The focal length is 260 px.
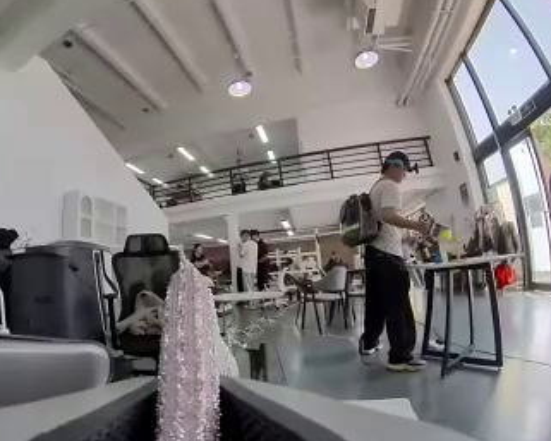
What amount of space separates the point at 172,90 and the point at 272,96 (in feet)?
8.04

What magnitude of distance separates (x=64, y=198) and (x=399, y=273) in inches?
133.13

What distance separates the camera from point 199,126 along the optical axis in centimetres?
614.2

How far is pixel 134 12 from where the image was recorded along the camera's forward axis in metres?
3.49

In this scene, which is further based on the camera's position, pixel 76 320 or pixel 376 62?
pixel 376 62

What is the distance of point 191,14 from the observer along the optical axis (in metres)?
4.03

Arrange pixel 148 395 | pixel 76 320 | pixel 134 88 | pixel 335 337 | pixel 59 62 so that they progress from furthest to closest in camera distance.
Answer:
pixel 134 88, pixel 59 62, pixel 335 337, pixel 76 320, pixel 148 395

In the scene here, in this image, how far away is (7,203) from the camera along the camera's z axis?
1511 mm

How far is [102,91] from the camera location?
15.827 feet

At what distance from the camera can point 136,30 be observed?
12.576ft

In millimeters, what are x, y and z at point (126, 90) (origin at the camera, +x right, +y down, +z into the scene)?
(-3288, -3182, 5056)

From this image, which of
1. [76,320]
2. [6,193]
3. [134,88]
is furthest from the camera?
[134,88]

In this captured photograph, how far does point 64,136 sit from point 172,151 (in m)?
4.09

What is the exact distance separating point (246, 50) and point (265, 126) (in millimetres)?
1892

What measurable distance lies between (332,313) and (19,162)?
13.595 ft

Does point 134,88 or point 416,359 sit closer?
point 416,359

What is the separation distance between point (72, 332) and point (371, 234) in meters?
2.15

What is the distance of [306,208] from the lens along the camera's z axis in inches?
243.07

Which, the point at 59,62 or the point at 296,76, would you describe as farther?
the point at 296,76

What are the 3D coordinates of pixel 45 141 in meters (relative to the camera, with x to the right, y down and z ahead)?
(-2.441, -0.956, 2.061)

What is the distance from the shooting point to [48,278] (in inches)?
40.92

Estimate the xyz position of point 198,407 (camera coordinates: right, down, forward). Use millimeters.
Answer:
(-21, 58, 66)

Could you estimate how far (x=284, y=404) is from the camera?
72 millimetres
